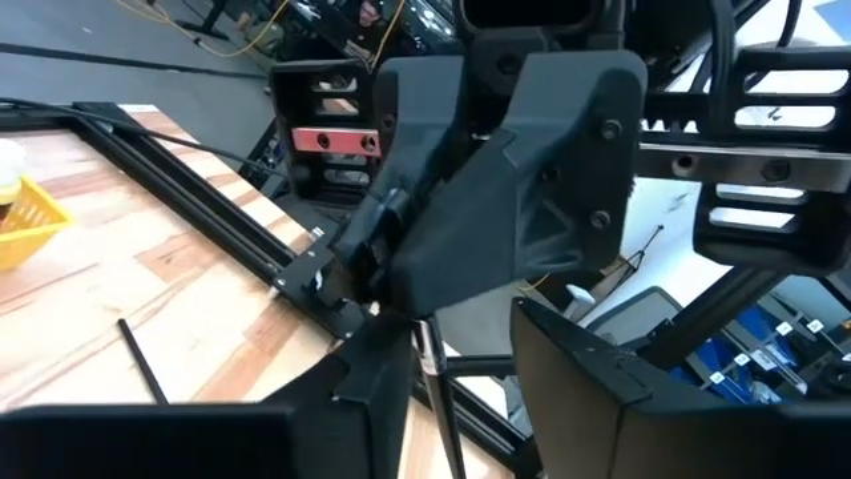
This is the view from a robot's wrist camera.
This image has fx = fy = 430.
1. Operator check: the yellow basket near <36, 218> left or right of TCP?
left
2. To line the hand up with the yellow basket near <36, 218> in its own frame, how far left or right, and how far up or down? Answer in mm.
325 mm to the left; 43 mm down
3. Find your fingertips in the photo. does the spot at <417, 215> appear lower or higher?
higher
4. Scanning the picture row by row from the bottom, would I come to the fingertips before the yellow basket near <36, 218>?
yes
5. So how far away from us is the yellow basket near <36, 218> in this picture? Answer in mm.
approx. 342 mm
